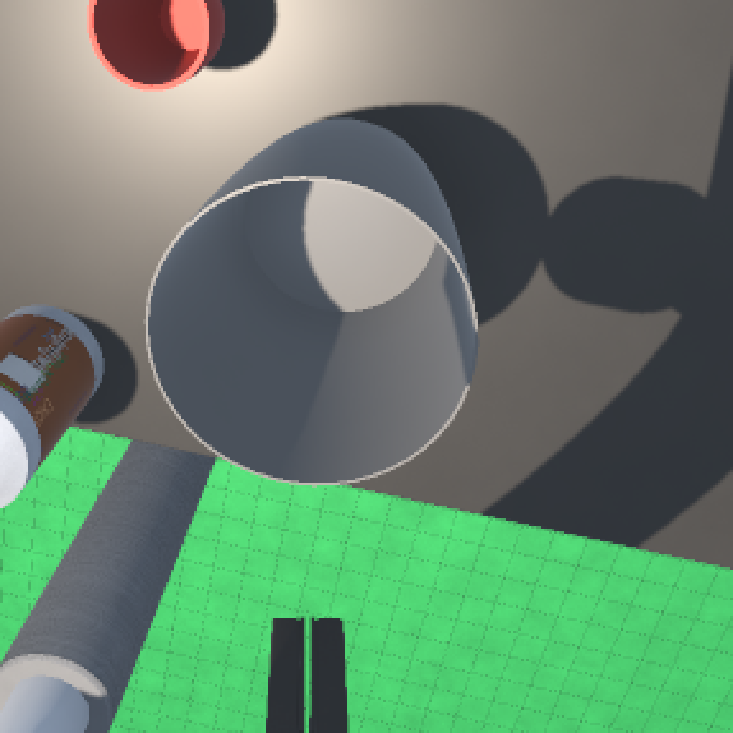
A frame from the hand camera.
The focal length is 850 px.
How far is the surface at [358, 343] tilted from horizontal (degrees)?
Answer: Around 86 degrees.
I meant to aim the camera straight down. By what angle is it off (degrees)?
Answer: Around 25 degrees.
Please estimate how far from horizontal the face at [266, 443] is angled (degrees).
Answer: Around 90 degrees.
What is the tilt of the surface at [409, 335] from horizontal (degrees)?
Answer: Around 87 degrees.
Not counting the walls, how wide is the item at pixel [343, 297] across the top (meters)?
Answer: Around 0.116 meters.
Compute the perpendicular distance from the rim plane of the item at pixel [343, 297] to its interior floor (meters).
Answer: Around 0.164 meters.
